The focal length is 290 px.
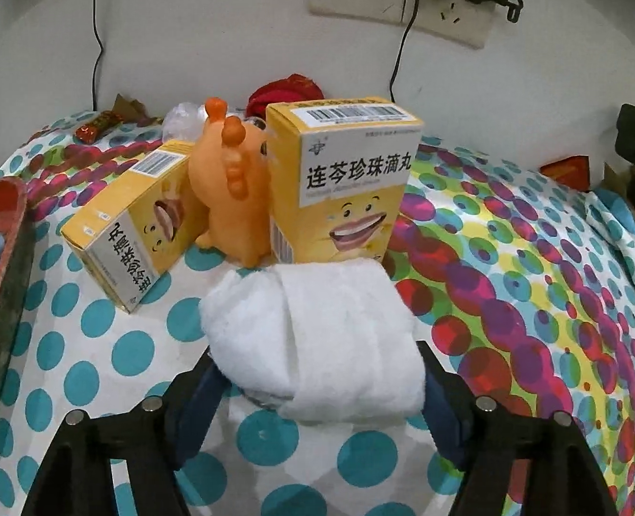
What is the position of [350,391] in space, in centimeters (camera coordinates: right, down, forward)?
(1.0, 3.9, 8.0)

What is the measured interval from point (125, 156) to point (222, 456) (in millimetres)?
268

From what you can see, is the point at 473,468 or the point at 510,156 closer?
the point at 473,468

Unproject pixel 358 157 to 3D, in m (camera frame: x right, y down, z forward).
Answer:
(0.013, -0.033, 0.091)

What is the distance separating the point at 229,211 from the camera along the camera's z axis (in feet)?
0.405

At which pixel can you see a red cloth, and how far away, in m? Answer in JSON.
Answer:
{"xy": [284, 88], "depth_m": 0.205}

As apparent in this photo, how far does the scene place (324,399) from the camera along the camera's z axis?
78 millimetres

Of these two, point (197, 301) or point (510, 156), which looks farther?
point (510, 156)

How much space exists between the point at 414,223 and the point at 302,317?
13.0 centimetres

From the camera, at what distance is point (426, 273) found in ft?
0.526

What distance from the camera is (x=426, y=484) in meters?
0.087

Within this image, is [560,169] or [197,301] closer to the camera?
[197,301]

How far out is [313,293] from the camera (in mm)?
91

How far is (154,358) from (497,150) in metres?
0.370

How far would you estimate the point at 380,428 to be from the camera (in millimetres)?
105

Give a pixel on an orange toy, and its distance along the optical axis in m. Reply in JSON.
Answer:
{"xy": [230, 194], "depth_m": 0.113}

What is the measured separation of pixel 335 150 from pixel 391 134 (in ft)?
0.072

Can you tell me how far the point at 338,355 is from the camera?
81 millimetres

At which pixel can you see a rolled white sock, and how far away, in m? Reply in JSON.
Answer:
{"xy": [320, 340], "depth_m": 0.082}

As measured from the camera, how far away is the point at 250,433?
0.100 meters
